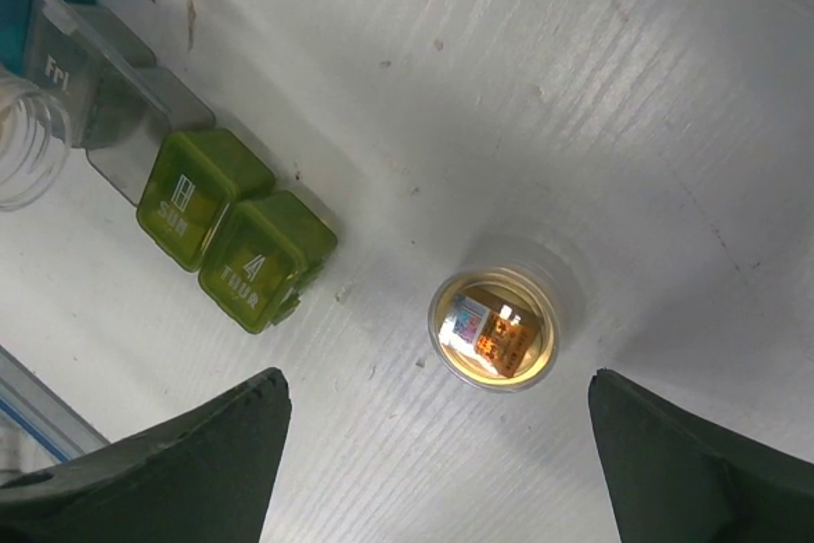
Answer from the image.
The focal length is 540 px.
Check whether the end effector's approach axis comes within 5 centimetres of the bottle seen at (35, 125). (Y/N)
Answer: N
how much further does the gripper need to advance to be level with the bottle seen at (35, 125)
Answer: 6.0 centimetres more.
